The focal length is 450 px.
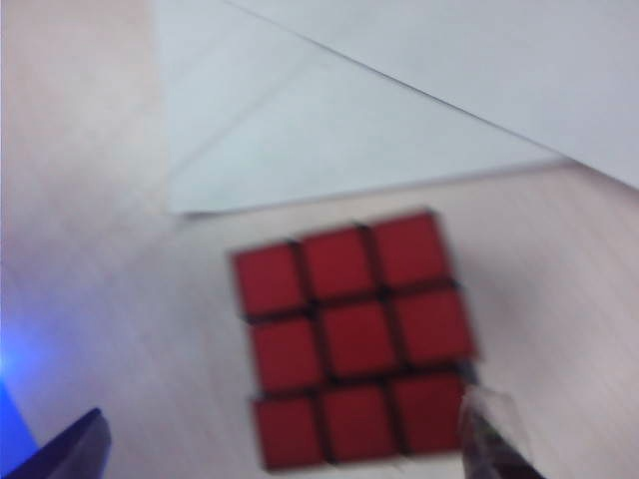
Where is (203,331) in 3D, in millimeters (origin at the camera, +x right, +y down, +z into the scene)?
(-50, 38, 186)

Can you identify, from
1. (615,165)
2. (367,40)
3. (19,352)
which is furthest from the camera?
(19,352)

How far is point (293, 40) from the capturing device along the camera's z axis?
186mm

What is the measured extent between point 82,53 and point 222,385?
0.523 ft

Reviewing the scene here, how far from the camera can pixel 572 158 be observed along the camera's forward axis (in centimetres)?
16.3

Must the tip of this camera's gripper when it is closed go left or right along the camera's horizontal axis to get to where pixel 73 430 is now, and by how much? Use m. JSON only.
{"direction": "left", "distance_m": 0.039}

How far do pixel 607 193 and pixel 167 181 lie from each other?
17.0 cm

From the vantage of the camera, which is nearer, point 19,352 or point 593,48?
point 593,48

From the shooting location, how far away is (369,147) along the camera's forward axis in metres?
0.177

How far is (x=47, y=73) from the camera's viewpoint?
208 millimetres

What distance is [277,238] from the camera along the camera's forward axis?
182mm

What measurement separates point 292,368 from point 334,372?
0.011m

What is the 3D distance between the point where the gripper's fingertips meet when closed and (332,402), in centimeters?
2.2

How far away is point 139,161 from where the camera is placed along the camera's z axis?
0.644 ft

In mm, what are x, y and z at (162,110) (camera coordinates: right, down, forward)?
(-70, -55, 196)

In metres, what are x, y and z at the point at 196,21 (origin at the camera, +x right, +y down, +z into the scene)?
(-0.055, -0.093, 0.195)

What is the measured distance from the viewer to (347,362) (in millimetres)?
114

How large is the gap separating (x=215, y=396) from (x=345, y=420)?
0.087 m

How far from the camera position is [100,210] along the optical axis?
0.650ft

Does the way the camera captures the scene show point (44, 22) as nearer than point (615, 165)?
No

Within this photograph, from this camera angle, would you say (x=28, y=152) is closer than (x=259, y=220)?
No

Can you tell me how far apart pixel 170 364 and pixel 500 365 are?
12.9 cm

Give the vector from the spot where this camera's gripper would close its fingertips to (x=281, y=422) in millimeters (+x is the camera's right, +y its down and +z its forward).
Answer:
(-2, 10, 21)

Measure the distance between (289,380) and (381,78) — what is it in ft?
0.397

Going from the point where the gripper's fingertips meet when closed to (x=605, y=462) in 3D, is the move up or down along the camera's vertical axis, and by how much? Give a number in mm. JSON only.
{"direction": "down", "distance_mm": 40}

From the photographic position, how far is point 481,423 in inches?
3.72

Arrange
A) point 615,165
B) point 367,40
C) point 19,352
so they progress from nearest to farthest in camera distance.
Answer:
point 615,165 < point 367,40 < point 19,352
